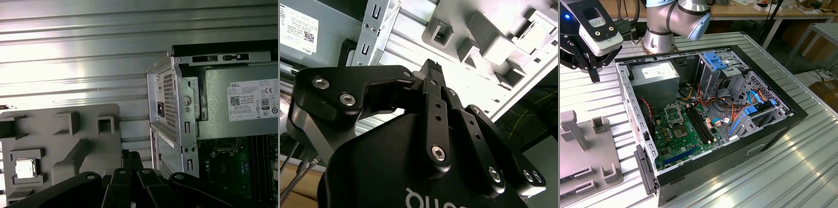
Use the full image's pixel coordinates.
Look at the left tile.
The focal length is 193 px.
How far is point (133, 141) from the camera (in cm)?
36.4
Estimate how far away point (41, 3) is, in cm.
35.6
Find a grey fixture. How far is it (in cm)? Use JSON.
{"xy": [89, 124], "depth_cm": 35.6}
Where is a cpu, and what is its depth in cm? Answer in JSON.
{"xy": [25, 168], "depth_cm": 33.9}
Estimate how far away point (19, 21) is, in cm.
35.5
